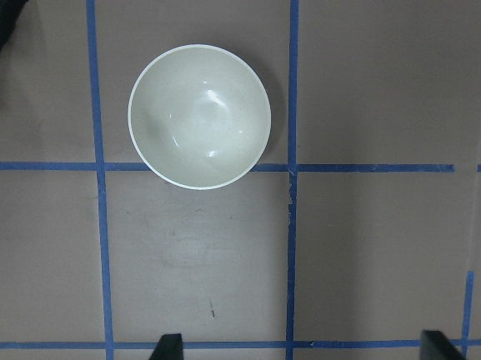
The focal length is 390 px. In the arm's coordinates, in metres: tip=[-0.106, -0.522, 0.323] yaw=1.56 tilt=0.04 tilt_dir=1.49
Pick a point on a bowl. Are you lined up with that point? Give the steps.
Bowl: at (198, 107)
Going straight down, the gripper lands at: (269, 215)
Gap right in the picture ≈ -0.084 m
Gap up in the picture ≈ 0.137 m
Picture right, in the arm's axes = (cos(yaw), sin(yaw)) = (cos(1.56), sin(1.56)) = (0.011, 1.000)
Picture up, in the arm's axes = (-sin(yaw), cos(yaw)) = (-1.000, 0.011)
Move = gap right × picture right + gap up × picture up = -0.084 × (0.011, 1.000) + 0.137 × (-1.000, 0.011) = (-0.138, -0.082) m
Target = tip + move = (-0.106, -0.522) + (-0.138, -0.082) = (-0.244, -0.604) m
Distance to move = √((-0.138)² + (-0.082)²) = 0.161 m
Lined up (within 0.02 m)? 0.161 ≥ 0.02, so no
